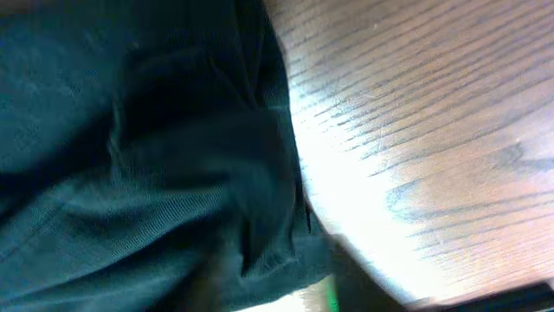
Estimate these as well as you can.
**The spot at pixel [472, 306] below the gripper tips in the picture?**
yes

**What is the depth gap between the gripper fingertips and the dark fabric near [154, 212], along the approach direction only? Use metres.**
around 0.037 metres

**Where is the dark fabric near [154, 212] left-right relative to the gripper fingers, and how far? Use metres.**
left: 0.057 metres

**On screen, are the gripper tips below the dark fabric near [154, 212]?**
yes

